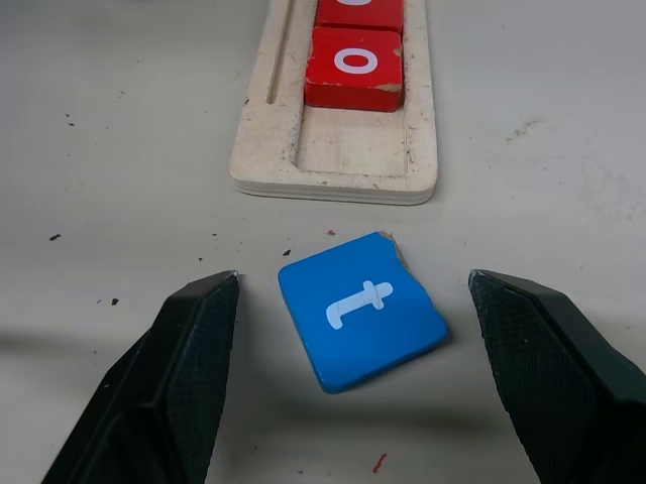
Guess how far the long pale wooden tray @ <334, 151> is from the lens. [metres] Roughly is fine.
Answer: 0.12 m
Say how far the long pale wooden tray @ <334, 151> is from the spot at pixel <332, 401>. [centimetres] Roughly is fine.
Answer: 7 cm
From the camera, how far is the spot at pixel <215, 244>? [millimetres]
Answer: 107 mm
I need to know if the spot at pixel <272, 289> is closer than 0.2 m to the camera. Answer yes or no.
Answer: Yes
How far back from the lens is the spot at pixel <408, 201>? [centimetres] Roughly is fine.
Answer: 11 cm
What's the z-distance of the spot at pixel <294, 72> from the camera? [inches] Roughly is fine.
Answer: 5 in
